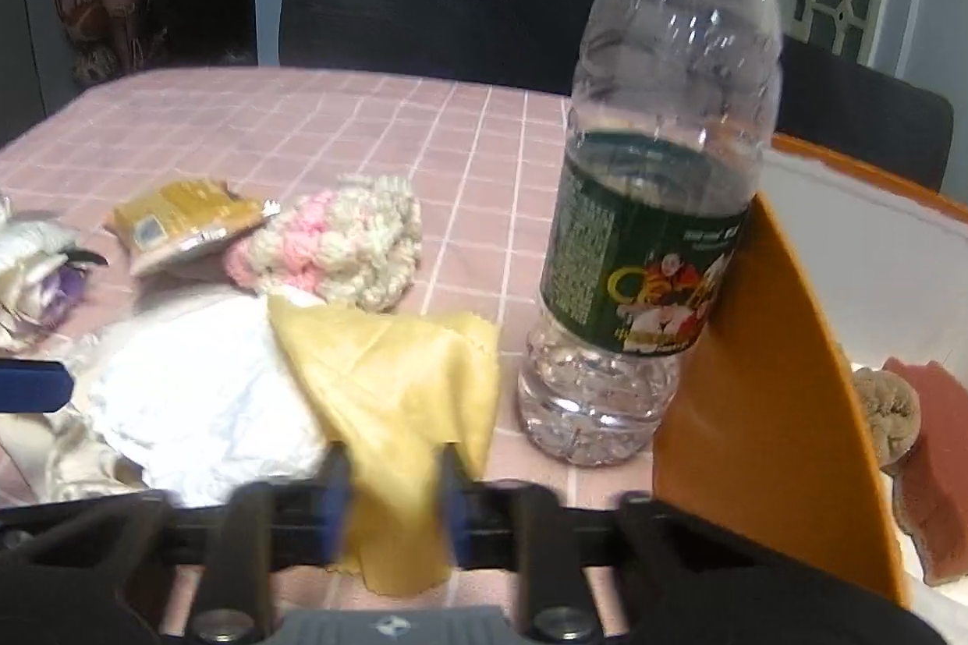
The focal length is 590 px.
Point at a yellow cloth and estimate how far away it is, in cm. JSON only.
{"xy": [398, 388], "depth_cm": 18.4}
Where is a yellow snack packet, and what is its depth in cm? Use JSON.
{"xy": [190, 218], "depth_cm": 28.1}
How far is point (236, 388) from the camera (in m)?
0.204
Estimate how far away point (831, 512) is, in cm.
8.5
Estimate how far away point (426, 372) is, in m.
0.194
